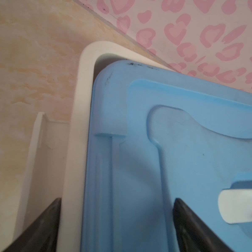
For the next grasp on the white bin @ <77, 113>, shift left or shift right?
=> Left
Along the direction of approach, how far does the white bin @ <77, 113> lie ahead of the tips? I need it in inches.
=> 1.2 in
